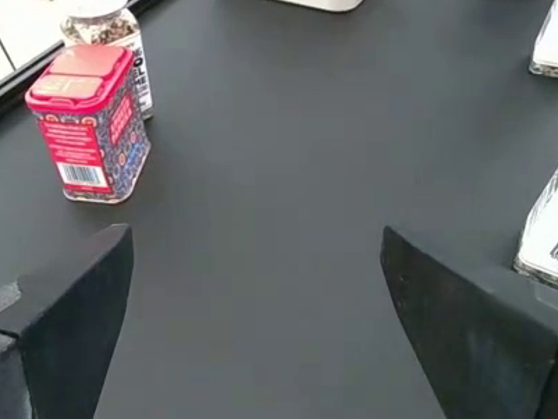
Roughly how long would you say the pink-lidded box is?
Approximately 9.9cm
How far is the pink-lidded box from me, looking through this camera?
Approximately 24.3cm
